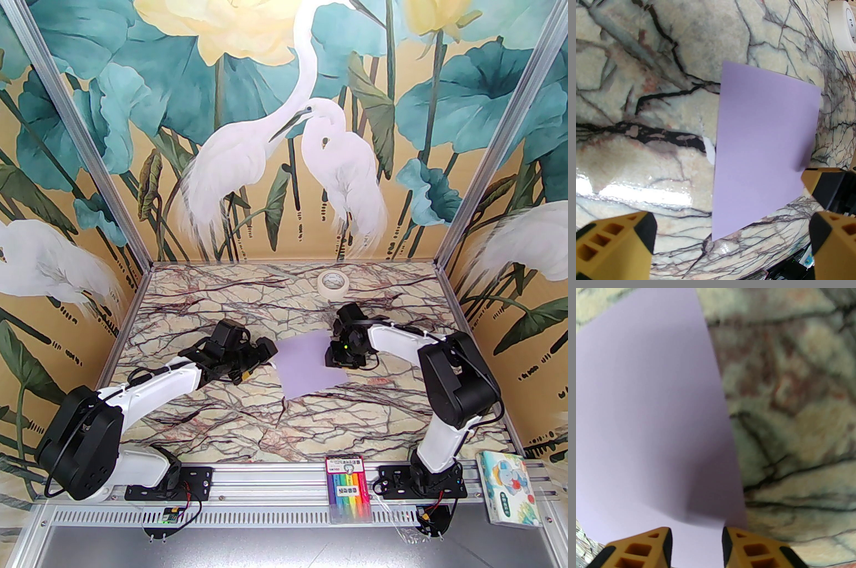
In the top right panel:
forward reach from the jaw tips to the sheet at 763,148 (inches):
4.4
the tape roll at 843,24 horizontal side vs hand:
right
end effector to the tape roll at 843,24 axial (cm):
23.3
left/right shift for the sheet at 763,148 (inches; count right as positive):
1.7
